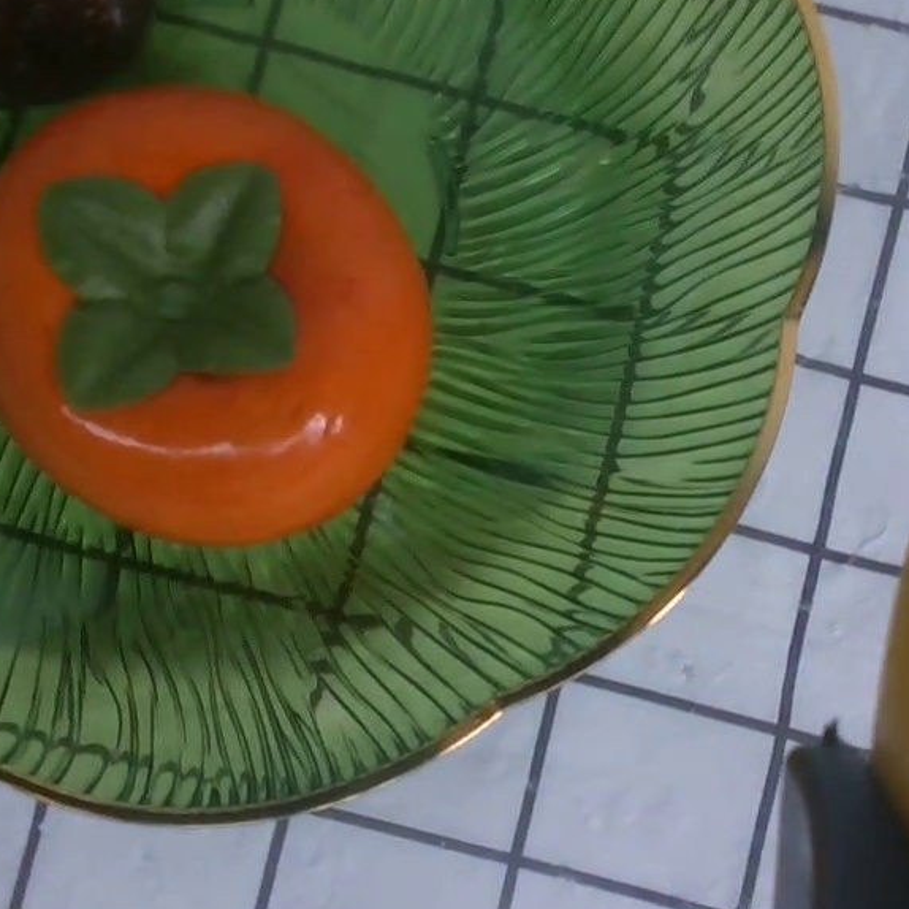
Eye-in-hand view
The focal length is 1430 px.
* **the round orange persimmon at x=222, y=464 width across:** 0.089 m
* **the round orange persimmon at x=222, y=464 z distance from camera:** 0.259 m
